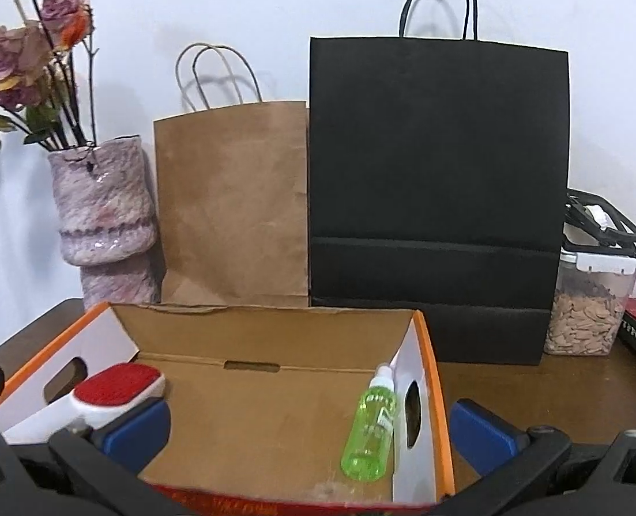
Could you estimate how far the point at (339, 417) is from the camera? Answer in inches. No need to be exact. 14
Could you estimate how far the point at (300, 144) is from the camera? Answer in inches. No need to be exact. 18
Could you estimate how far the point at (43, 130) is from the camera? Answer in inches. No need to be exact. 18
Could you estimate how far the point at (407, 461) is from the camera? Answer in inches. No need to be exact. 11
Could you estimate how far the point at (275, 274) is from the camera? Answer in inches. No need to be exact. 19
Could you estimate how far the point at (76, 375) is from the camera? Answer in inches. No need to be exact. 14
